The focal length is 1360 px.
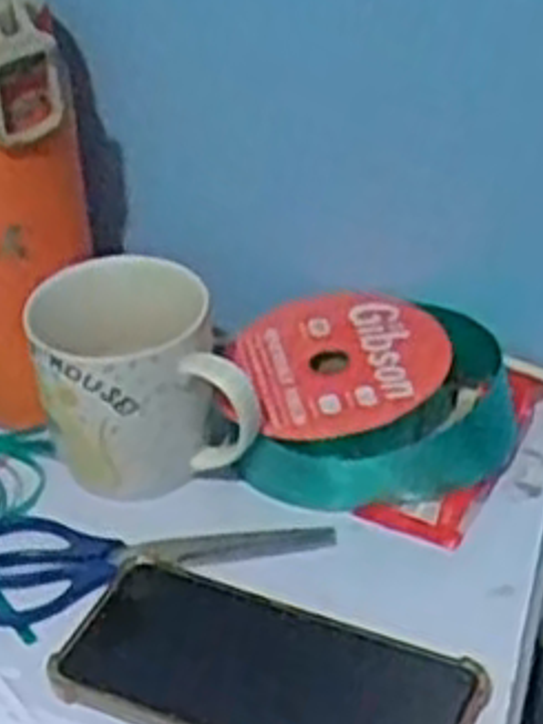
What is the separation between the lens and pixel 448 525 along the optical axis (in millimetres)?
627

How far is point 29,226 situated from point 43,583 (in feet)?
0.540

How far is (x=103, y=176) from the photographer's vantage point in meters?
0.717

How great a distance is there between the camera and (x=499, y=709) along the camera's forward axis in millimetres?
537

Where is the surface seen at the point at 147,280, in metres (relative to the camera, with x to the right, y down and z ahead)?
(-0.058, -0.038, 0.646)

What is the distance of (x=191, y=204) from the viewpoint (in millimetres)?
697

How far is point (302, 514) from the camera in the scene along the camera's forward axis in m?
0.638

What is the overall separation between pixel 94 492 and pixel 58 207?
0.443 ft

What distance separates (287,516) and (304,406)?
5.3 centimetres

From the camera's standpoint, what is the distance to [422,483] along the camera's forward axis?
633mm

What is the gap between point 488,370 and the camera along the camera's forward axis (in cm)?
69.6

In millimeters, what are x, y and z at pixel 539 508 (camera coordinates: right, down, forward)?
(122, 67, 632)

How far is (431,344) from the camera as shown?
0.663m

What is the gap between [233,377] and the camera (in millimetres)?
613

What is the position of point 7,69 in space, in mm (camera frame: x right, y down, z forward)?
(-113, -123, 593)
